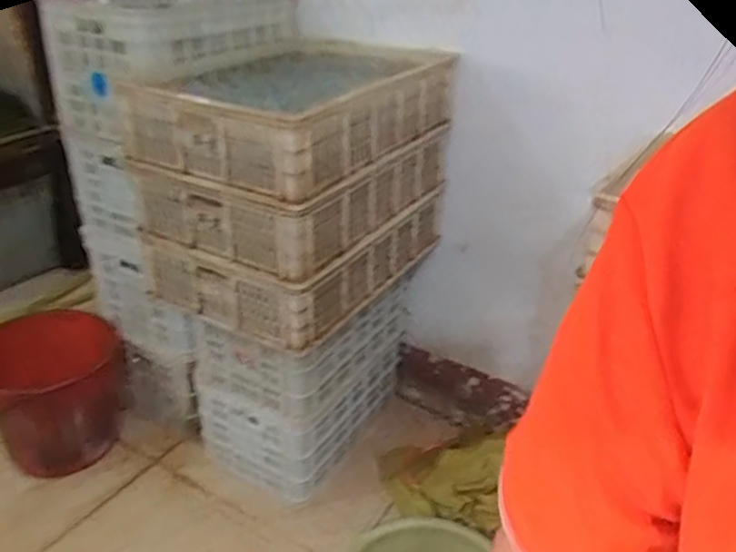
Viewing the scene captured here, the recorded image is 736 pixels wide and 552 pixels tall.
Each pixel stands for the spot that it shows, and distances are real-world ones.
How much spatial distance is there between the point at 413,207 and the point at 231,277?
51.0 centimetres

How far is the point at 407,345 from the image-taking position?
79.89 inches

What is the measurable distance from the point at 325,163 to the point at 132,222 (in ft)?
2.31

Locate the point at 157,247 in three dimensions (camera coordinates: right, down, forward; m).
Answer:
(-0.443, -0.060, 1.381)

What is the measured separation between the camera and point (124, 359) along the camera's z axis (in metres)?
1.88

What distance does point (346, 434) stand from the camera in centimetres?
184.7

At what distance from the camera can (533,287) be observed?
174.0 centimetres

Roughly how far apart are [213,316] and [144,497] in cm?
68.7

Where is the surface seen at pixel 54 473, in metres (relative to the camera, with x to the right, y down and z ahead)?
(-0.854, 0.538, 1.785)

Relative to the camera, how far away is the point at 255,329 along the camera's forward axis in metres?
1.34

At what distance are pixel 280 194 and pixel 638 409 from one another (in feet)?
3.21

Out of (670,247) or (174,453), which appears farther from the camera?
(174,453)

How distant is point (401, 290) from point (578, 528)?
1573 mm

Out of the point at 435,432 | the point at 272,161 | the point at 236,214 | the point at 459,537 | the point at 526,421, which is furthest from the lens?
the point at 435,432

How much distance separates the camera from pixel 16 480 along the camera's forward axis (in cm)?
186.3

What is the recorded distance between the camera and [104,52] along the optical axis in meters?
1.24

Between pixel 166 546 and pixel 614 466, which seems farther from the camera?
pixel 166 546

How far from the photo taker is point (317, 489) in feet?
5.89

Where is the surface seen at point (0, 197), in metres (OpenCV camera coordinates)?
(-1.307, -0.279, 2.331)

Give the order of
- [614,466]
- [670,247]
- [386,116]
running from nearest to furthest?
[670,247], [614,466], [386,116]

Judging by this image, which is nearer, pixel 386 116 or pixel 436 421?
pixel 386 116

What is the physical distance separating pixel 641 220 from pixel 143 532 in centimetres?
172.1

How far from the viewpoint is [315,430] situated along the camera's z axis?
5.494 ft
